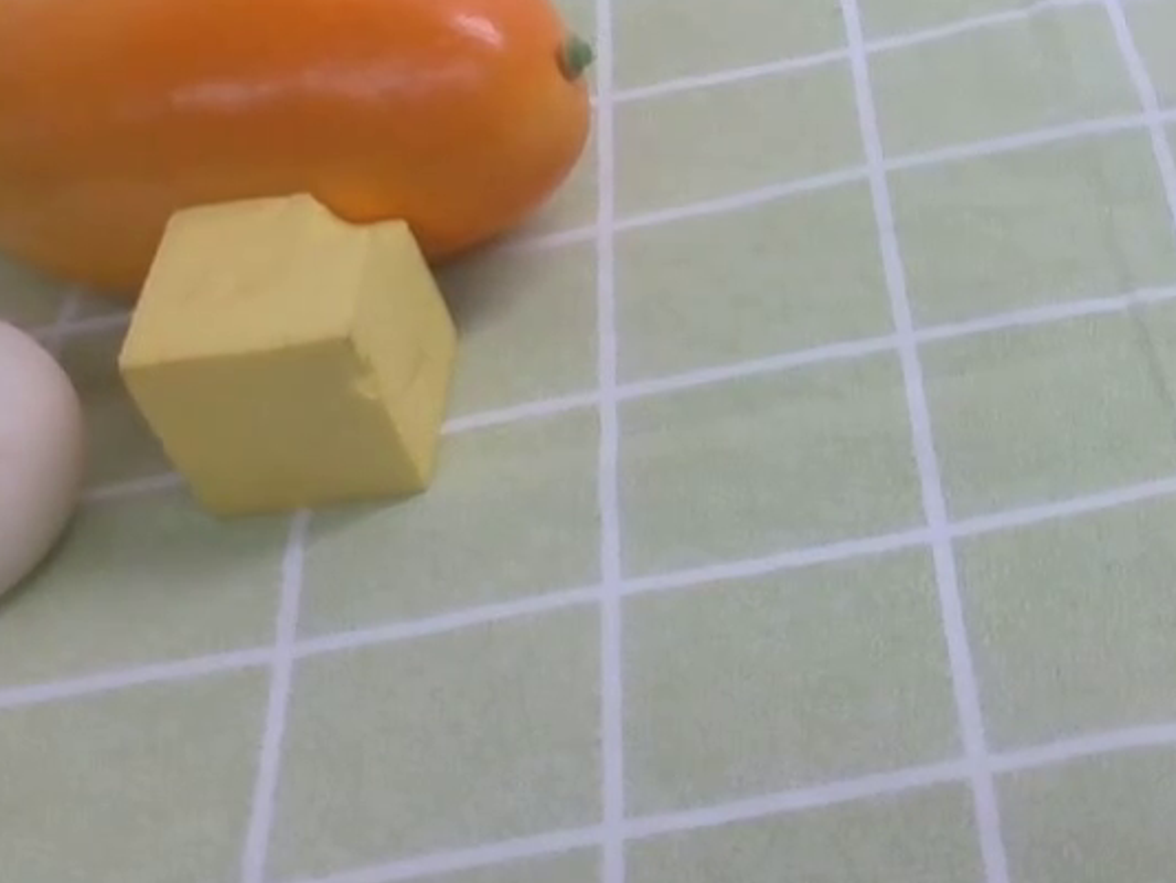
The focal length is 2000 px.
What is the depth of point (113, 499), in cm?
32.9
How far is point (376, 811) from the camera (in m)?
0.28
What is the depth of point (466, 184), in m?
0.33
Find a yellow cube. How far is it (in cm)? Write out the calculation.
Location: (294, 330)
Endpoints: (122, 373), (453, 332)
Span in the image = sqrt((453 - 122)**2 + (373 - 332)**2) = 334 px
Actual span ~ 5.3 cm
Depth = focal length * actual span / span in the image = 2000 * 5.3 / 334 = 31.7 cm
